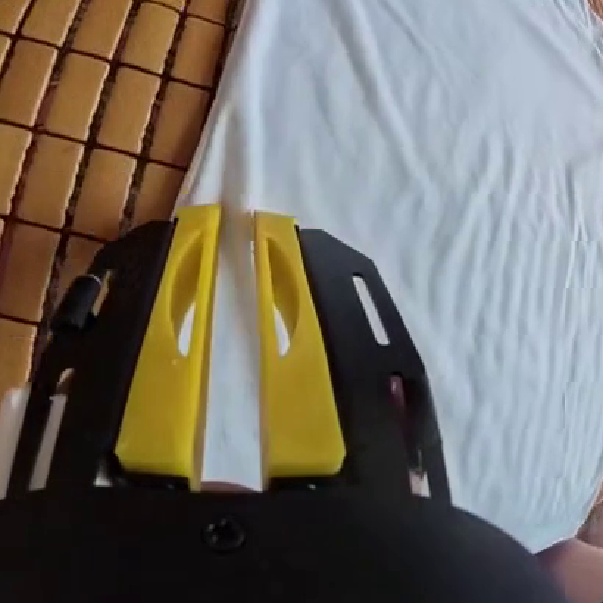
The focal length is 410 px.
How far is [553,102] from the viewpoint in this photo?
0.45 meters

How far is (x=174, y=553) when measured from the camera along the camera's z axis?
1.97 inches

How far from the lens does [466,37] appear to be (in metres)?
0.36

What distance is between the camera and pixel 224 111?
234 millimetres

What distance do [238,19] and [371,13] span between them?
12.6 centimetres

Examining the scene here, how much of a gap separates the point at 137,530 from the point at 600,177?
2.204ft

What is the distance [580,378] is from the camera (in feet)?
1.51

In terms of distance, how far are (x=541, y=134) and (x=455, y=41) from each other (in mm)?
170

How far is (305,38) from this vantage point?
26.6 cm

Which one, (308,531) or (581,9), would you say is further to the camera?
(581,9)

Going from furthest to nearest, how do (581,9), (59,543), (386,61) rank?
(581,9) → (386,61) → (59,543)

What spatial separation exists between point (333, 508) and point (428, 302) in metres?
0.29

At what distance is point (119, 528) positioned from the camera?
0.167ft

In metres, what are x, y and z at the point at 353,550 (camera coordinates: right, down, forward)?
(0.008, 0.035, 0.054)

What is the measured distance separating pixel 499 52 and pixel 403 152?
0.745ft

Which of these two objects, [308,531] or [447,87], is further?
[447,87]

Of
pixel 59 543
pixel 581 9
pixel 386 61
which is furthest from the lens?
pixel 581 9

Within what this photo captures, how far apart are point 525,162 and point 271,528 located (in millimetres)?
470

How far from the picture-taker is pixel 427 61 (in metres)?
0.33

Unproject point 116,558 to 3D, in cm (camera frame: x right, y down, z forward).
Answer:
(-2.3, 3.6, 4.8)

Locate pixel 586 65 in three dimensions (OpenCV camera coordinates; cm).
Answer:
(46.8, -33.4, 49.9)

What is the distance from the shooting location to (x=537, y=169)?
0.42 m
